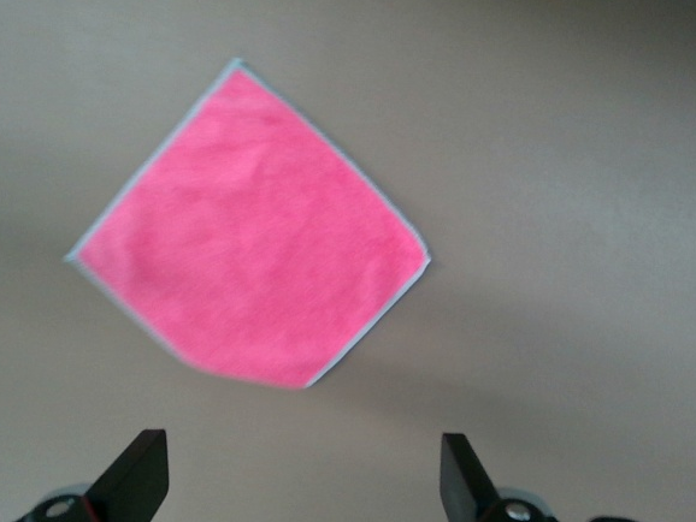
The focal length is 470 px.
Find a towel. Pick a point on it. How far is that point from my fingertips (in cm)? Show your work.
Where the fingertips would meet: pixel (308, 443), depth ≈ 16.4 cm
Towel: pixel (252, 248), depth ≈ 41.6 cm
Forward = object depth − fingertip depth = 41.6 − 16.4 = 25.2 cm
Right of the fingertips ≈ -6.7 cm
Down from the fingertips ≈ -8.2 cm
Distance = √(forward² + right² + down²) = √(25.2² + (-6.7)² + (-8.2)²) = 27.3 cm
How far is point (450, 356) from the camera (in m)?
0.437
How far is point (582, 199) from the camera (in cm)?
40.8
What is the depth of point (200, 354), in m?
0.436
